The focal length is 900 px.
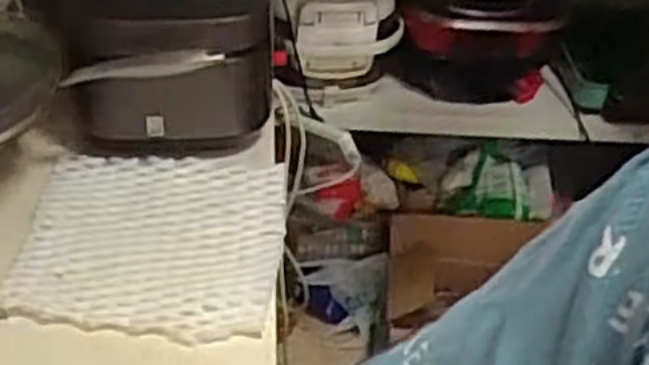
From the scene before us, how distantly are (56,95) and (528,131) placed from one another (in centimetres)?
120.2

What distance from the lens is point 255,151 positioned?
1167 millimetres

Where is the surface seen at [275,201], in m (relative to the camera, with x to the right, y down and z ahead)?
(-0.060, 0.023, 1.075)

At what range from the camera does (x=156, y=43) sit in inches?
43.73

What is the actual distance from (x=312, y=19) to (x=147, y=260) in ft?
2.94

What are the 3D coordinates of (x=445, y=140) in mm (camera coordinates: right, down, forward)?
(247, -88, 1981)

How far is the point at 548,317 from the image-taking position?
283 millimetres

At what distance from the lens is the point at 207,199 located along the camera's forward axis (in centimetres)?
108.5

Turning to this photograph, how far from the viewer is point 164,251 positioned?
3.229ft

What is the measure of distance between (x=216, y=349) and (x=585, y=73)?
131.2cm

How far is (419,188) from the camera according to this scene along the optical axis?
79.38 inches

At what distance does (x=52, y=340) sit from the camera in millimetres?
868

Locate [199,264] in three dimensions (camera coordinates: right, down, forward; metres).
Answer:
(-0.136, 0.089, 0.967)

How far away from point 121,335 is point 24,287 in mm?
132

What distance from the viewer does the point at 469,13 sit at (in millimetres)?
1803

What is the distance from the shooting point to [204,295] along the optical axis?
0.92 m

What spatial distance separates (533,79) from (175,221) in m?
1.11

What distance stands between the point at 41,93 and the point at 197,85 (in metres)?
0.19
